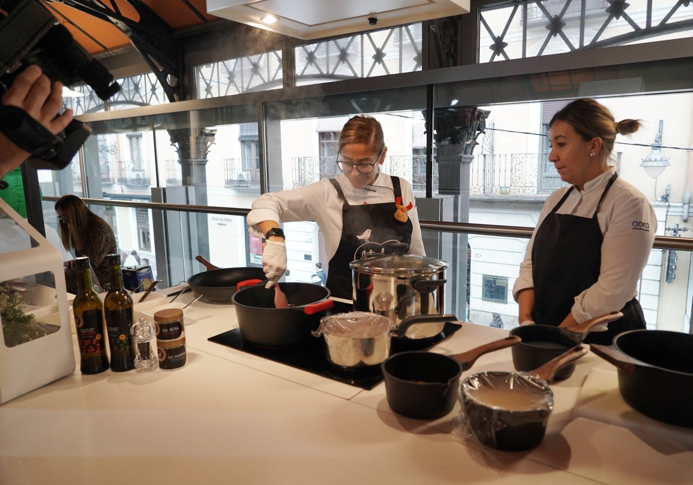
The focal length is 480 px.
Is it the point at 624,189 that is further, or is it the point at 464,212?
the point at 464,212

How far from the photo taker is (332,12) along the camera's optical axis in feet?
5.17

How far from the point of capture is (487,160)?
3170 millimetres

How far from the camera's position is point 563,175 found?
172 cm

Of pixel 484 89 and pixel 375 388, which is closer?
pixel 375 388

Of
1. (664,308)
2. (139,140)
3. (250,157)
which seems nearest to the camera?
(664,308)

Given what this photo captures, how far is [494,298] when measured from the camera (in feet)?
10.0

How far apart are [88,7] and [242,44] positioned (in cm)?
124

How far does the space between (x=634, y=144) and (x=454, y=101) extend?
109 centimetres

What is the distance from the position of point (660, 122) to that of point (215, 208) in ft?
8.53

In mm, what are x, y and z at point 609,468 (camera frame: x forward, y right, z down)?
(755, 413, 355)

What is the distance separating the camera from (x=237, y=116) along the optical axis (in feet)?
14.1

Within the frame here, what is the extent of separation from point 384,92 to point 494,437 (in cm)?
296

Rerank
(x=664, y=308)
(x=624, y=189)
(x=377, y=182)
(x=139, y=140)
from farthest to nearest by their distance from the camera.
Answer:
(x=139, y=140)
(x=664, y=308)
(x=377, y=182)
(x=624, y=189)

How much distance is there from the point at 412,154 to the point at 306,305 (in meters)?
2.38

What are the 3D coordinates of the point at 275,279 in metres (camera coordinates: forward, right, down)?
(1.44, -0.21, 0.11)

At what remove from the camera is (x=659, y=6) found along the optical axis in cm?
256

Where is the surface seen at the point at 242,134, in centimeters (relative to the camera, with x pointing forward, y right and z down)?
(435, -94, -97)

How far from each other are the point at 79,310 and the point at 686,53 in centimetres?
279

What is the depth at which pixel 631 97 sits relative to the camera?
8.70 ft

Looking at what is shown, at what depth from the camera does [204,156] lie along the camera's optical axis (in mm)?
4793

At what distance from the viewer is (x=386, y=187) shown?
2.00m
